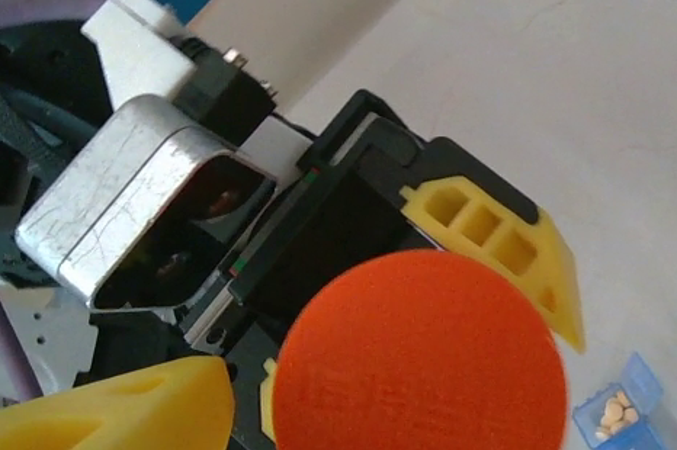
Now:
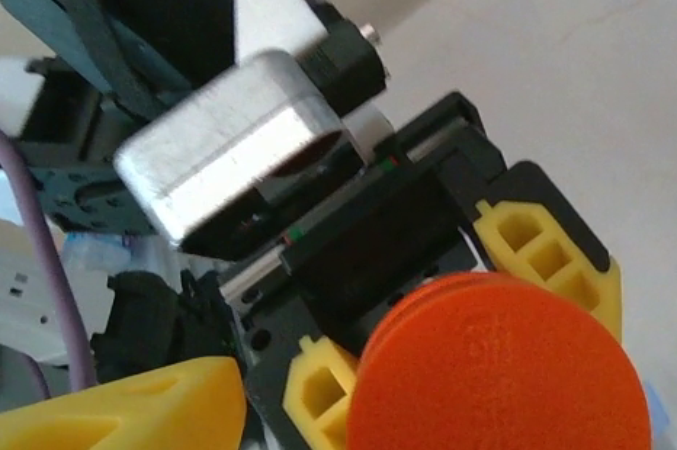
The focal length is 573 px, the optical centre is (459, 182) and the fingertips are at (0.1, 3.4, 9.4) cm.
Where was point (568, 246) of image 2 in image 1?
[496, 207]
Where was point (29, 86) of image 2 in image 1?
out of view
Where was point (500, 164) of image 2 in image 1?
[414, 148]
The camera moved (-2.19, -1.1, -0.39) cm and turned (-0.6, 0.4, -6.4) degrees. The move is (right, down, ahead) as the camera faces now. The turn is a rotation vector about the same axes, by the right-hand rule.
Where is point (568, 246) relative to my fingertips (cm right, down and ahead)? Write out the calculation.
In image 1: (496, 207)
Lens distortion: small
Corrected for the turn = (496, 207) rotated by (0.6, -0.4, 6.4) degrees = (489, 205)
Shift in x = 489 - 568 = -79 px
Pixels from centre = 489 - 459 = 30 px
Depth = (focal length × move right - pixels from centre × move ahead) / shift = (573 × (-2.19) - 30 × (-0.39)) / (-79) = (-1254.87 - (-11.7)) / (-79) = -1243.17 / (-79) = 15.7 cm
Right of the camera = (x - centre x) × depth / focal length = (568 - 459) × 15.7 / 573 = 3.0 cm
Down from the camera = (y - centre y) × depth / focal length = (246 - 182) × 15.7 / 573 = 1.8 cm
Offset = (right, down, depth) - fingertips = (3.0, 1.8, 15.7) - (0.1, 3.4, 9.4) = (2.9, -1.6, 6.3) cm
Would the fingertips close on that exact spot? no
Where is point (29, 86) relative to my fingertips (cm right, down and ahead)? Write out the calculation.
In image 1: out of view, so can't triangulate
Depth ≈ 23.6 cm
Right of the camera ≈ -17.9 cm
Down from the camera ≈ -4.0 cm
Offset = (right, down, depth) - fingertips = (-17.9, -4.0, 23.6) - (0.1, 3.4, 9.4) = (-18.0, -7.4, 14.2) cm
Would the fingertips close on that exact spot? no
